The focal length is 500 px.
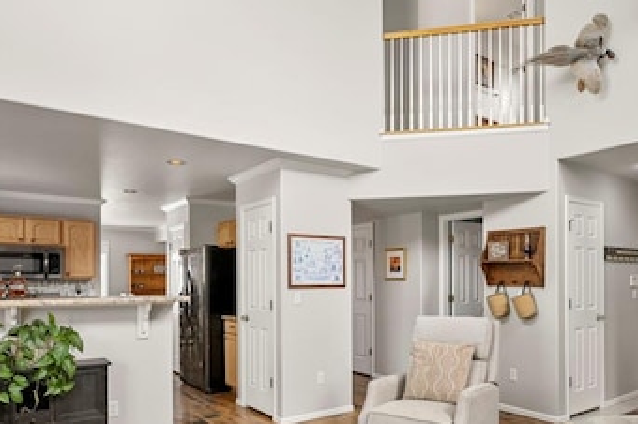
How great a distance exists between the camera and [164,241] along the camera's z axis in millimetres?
9822

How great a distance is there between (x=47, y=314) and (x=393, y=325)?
400cm

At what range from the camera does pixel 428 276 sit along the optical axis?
583cm

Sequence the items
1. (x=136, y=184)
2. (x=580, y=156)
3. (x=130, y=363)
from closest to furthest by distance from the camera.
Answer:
(x=130, y=363), (x=580, y=156), (x=136, y=184)

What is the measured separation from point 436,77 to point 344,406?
3.30 metres

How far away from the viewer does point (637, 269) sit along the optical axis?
501cm

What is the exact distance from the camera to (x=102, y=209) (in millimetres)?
7539

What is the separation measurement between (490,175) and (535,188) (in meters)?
0.40

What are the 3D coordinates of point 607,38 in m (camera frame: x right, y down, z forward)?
(2.29, -1.34, 4.07)

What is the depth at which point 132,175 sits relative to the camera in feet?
17.3

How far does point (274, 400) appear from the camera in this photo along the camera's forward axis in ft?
14.1

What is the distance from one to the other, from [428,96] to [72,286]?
5.16m

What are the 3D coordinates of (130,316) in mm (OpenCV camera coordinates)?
(-1338, 762, 3578)

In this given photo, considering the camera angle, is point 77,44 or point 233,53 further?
point 233,53

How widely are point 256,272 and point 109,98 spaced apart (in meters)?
2.00

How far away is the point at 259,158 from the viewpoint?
14.6ft

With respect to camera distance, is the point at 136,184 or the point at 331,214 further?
the point at 136,184

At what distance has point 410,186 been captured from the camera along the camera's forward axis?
4.73 meters

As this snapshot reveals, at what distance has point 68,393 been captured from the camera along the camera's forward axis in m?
3.06

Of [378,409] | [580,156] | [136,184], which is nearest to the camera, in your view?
[378,409]

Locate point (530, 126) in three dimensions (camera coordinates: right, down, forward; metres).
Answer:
(1.88, -0.73, 4.47)

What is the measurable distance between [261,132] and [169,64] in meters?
0.80

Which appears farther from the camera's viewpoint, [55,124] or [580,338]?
[580,338]
